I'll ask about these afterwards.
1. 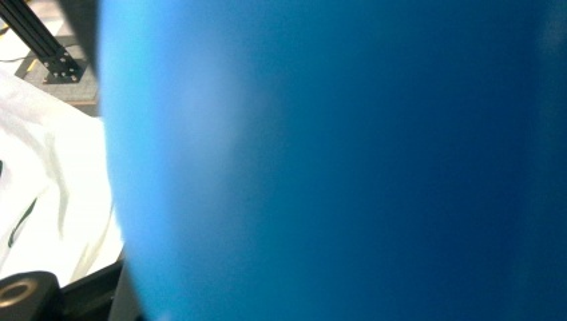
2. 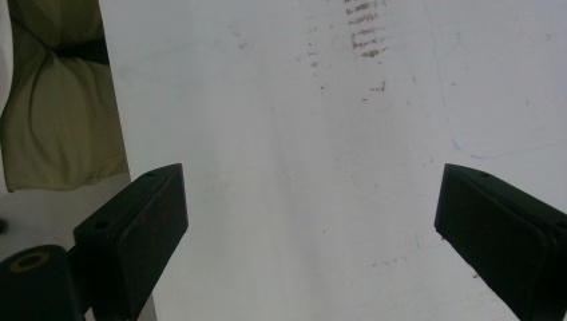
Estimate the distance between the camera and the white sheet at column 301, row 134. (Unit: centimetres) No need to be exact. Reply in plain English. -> The camera sees the white sheet at column 301, row 134 at a depth of 27 cm.
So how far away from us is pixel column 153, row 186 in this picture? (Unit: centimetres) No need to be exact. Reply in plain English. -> In this image, the depth of pixel column 153, row 186 is roughly 8 cm.
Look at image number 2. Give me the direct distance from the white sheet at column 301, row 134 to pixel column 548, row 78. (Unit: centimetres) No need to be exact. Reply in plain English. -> The actual distance between the white sheet at column 301, row 134 and pixel column 548, row 78 is close to 25 cm.
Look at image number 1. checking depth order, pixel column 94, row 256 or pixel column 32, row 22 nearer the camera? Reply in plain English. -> Of pixel column 94, row 256 and pixel column 32, row 22, the camera is closer to pixel column 94, row 256.
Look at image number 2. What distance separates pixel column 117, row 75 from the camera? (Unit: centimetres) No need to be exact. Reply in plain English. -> The z-distance from the camera to pixel column 117, row 75 is 27 cm.
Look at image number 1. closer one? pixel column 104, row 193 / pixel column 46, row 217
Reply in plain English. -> Of pixel column 104, row 193 and pixel column 46, row 217, the lower depth value goes to pixel column 46, row 217.
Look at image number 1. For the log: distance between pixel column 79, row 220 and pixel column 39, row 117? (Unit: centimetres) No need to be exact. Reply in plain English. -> A straight line from pixel column 79, row 220 to pixel column 39, row 117 would be 12 cm long.
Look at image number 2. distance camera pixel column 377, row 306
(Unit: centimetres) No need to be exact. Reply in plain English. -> The distance from the camera to pixel column 377, row 306 comes out to 28 cm.
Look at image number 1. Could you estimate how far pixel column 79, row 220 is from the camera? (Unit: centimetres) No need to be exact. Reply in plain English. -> From the lens, pixel column 79, row 220 is about 34 cm away.
